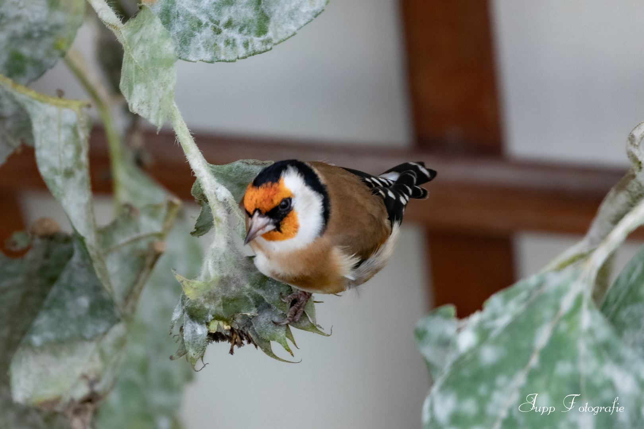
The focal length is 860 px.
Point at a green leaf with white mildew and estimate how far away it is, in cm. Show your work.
Position in the image: (90, 315)
Endpoints: (36, 404), (161, 203)
Apparent span = sqrt((161 - 36)^2 + (404 - 203)^2) = 237 px
Actual span ≈ 9.7 cm
Distance from the camera = focal length * actual span / apparent span = 860 * 9.7 / 237 = 35.2 cm
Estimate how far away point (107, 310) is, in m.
0.352
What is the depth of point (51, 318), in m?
0.349
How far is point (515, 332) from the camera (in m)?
0.285
